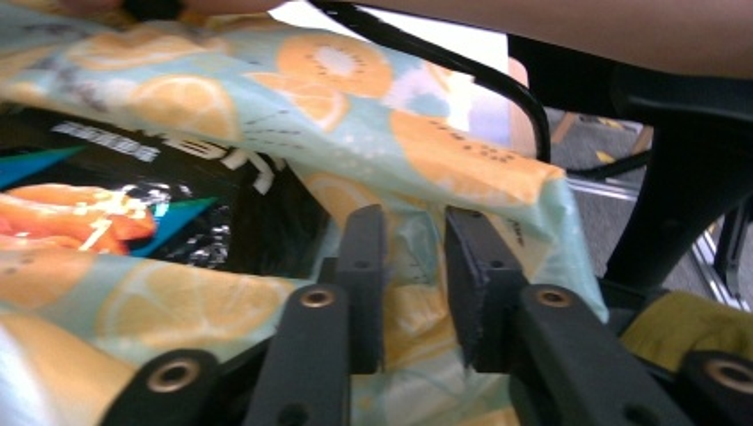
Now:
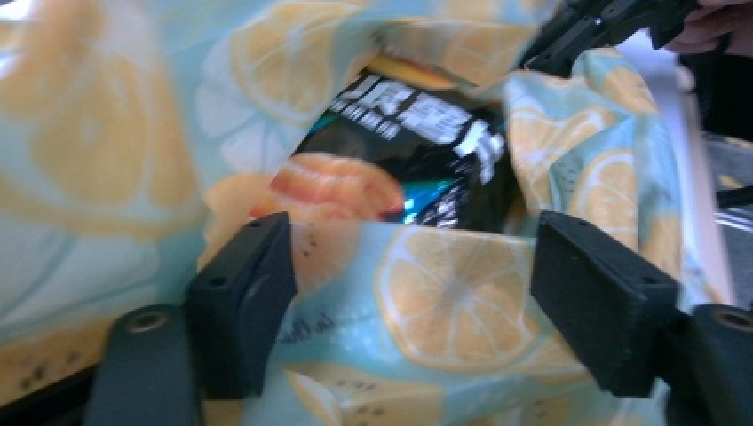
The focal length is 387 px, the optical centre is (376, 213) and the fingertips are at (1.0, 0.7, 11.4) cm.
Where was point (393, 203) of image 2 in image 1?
[139, 229]
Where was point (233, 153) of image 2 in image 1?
out of view
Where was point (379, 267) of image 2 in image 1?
[108, 300]
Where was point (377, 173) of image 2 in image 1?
[121, 199]
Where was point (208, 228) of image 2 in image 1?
out of view
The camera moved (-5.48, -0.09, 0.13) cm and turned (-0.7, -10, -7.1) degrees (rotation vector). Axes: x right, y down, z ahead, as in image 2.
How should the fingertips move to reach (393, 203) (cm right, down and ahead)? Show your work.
Same point in image 1: (139, 229)
Lens distortion: small
Without the rotation = (139, 229) rotated by (0.7, 10, 7.1) degrees = (224, 200)
Parallax in x = 224 - 393 = -169 px
Pixels from centre = 224 - 376 = -152 px
Depth = (focal length * move right - pixels from centre * move ahead) / parallax = (387 * (-5.48) - (-152) * 0.13) / (-169) = (-2120.76 - (-19.76)) / (-169) = -2101 / (-169) = 12.4 cm
Right of the camera = (x - centre x) * depth / focal length = (393 - 376) * 12.4 / 387 = 0.5 cm
Down from the camera = (y - centre y) * depth / focal length = (203 - 213) * 12.4 / 387 = -0.3 cm
From the fingertips = (right, down, depth) - fingertips = (0.5, -0.3, 12.4) - (1.0, 0.7, 11.4) = (-0.5, -1.0, 1.0) cm
Is that point where the fingertips would close? maybe
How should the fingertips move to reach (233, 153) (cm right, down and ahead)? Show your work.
Same point in image 1: out of view, so can't triangulate
Depth: about 9.6 cm
Right of the camera = (x - centre x) * depth / focal length = (233 - 376) * 9.6 / 387 = -3.5 cm
Down from the camera = (y - centre y) * depth / focal length = (153 - 213) * 9.6 / 387 = -1.5 cm
From the fingertips = (right, down, depth) - fingertips = (-3.5, -1.5, 9.6) - (1.0, 0.7, 11.4) = (-4.5, -2.2, -1.8) cm
Is that point where the fingertips would close? no
